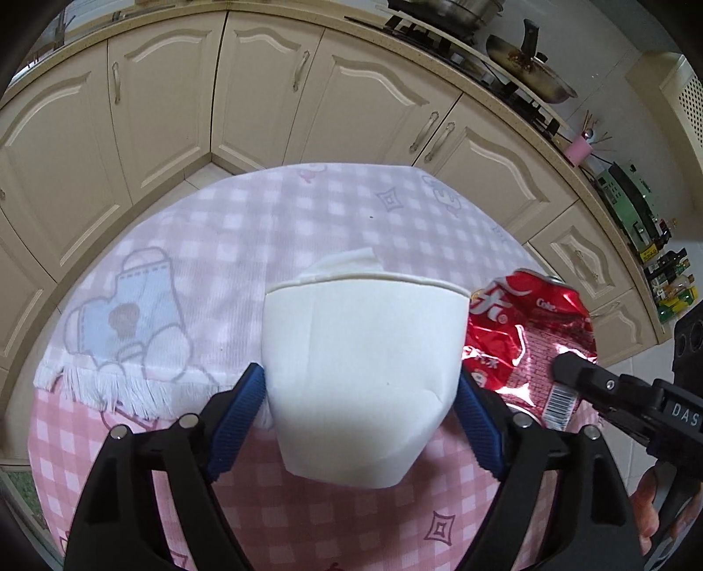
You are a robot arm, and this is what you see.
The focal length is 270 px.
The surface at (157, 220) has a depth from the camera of 13.8 centimeters.
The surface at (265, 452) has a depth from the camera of 11.0 centimeters.
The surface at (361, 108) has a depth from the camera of 61.7 centimeters.
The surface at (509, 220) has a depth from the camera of 66.5 centimeters.
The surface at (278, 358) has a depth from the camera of 9.8 centimeters.
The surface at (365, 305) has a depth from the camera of 8.9 centimeters.
